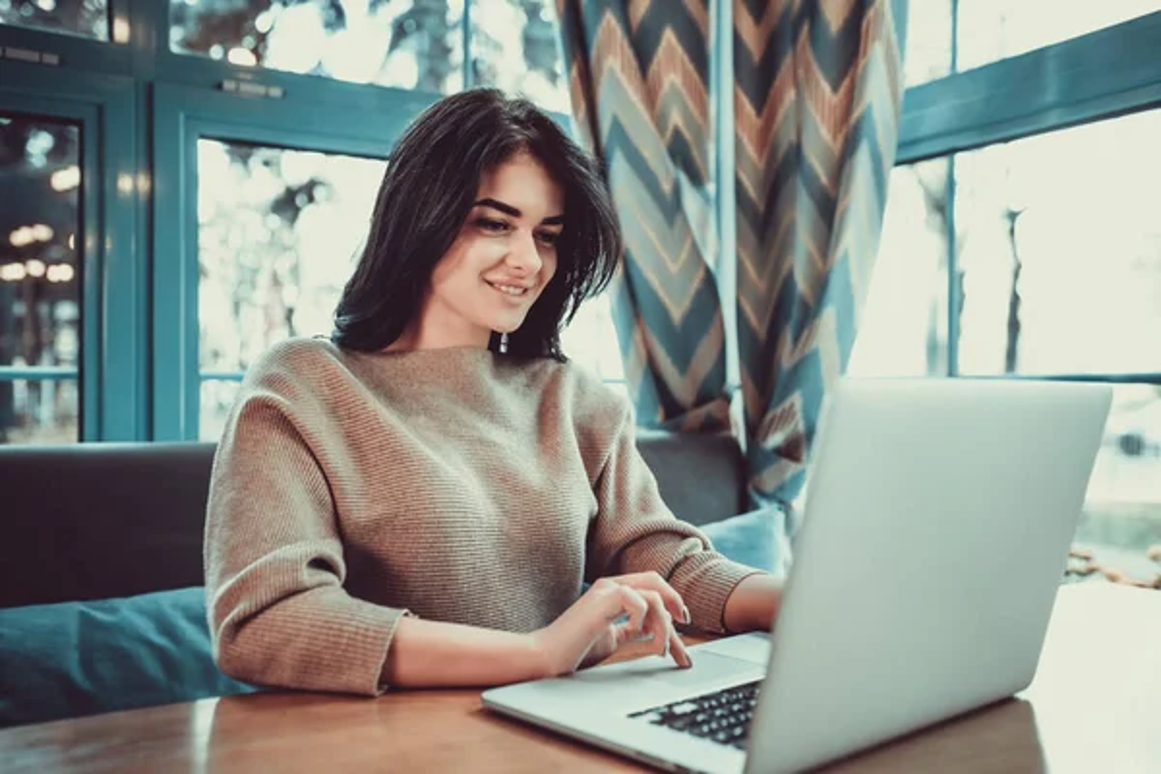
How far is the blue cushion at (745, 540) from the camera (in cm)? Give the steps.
Edge pixels: (701, 530), (786, 530)
Physical size ≈ 14.7 cm
Size in the image = 786 − 701 = 85 px
Focal length ≈ 1080 px
Depth = focal length × physical size / size in the image = 1080 × 14.7 / 85 = 186.8 cm
